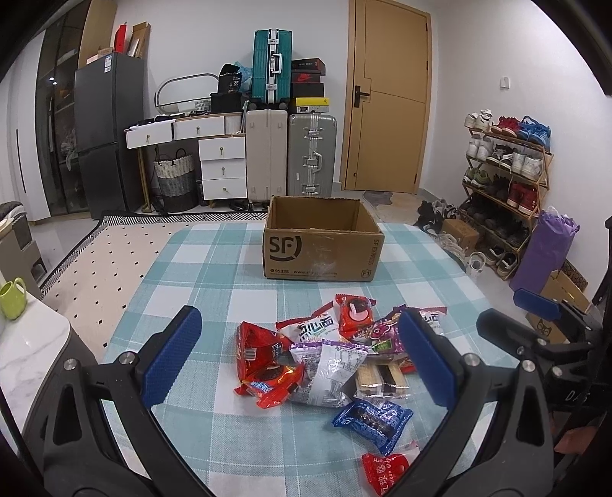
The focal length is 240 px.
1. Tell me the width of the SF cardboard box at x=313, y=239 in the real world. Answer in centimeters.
24 centimeters
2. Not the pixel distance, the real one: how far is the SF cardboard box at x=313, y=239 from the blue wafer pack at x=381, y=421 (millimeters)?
337 millimeters
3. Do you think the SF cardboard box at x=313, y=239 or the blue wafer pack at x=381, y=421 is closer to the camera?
the blue wafer pack
